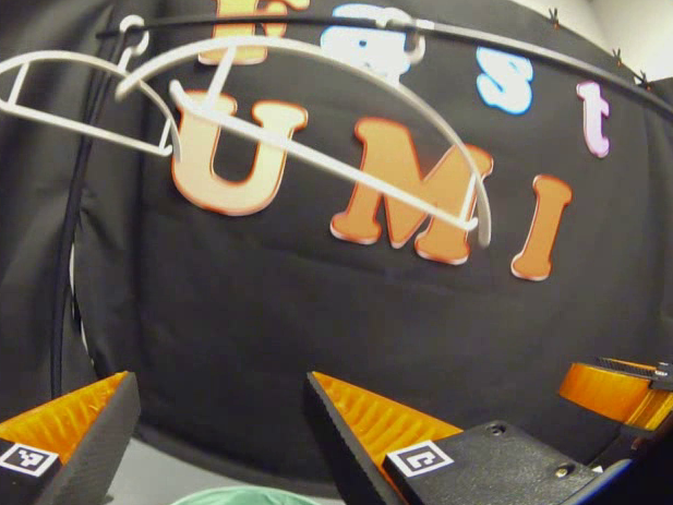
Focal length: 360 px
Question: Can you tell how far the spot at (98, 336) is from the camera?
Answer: 0.783m from the camera.

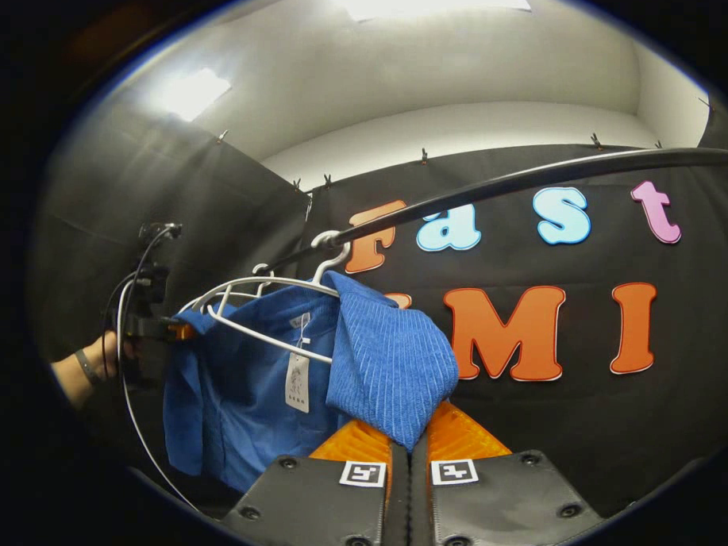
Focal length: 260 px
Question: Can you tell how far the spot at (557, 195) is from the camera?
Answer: 0.682m from the camera.

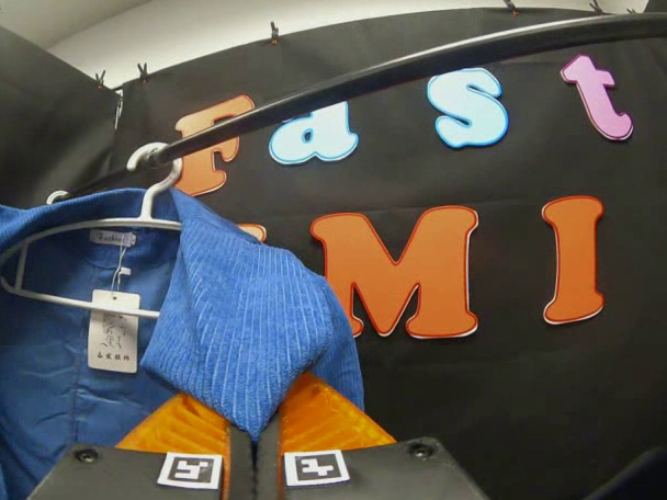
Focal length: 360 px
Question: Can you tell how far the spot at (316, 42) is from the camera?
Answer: 0.996m from the camera.

